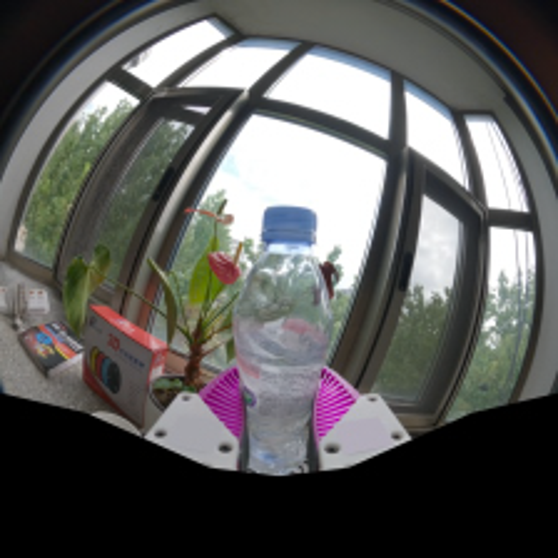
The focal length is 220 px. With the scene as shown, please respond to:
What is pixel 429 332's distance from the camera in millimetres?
710

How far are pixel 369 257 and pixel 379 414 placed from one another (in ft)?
2.27

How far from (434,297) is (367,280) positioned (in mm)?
344

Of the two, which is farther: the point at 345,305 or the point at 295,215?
the point at 345,305

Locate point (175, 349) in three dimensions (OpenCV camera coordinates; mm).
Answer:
(-351, 242, 649)

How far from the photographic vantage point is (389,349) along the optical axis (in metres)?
0.69

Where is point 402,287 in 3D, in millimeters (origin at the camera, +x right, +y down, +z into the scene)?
(379, 29, 596)

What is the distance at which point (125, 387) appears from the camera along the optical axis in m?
0.31

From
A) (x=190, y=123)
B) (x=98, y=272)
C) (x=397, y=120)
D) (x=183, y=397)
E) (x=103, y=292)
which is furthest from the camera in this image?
(x=397, y=120)

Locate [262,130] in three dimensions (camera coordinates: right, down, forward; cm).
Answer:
(-6.9, -61.8, 75.9)

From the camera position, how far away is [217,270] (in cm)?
29.7

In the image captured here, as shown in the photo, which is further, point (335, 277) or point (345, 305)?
point (345, 305)

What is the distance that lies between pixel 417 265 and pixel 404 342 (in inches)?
11.73

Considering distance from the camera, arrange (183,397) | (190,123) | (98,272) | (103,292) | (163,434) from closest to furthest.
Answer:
(163,434) → (183,397) → (98,272) → (103,292) → (190,123)

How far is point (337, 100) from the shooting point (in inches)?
31.55

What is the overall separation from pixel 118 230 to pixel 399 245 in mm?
1035

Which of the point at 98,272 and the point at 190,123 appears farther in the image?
the point at 190,123

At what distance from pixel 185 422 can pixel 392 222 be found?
797mm

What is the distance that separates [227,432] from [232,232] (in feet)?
2.27

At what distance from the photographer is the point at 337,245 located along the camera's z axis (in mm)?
733

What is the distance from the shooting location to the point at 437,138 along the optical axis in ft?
2.61

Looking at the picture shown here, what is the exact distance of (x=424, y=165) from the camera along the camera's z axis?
657 millimetres

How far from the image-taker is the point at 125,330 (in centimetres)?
33.6
